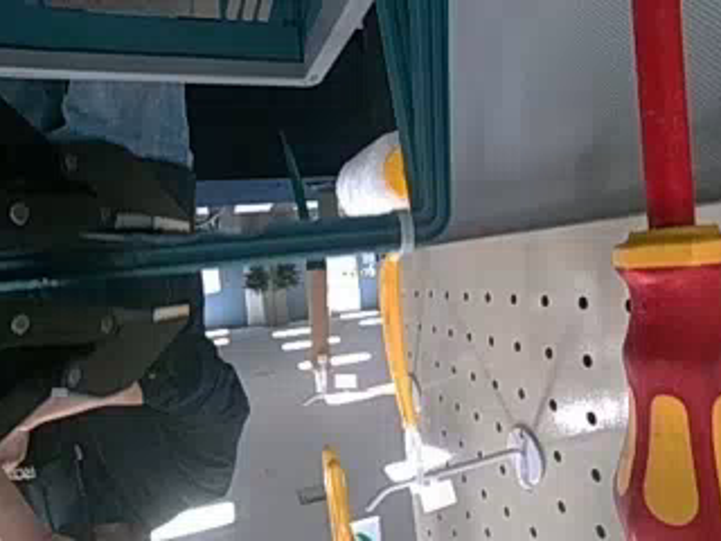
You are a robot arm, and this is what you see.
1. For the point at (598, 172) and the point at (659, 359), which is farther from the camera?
The point at (598, 172)
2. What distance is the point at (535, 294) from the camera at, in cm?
26.9 centimetres
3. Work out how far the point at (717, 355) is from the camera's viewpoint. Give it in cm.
9.5 centimetres
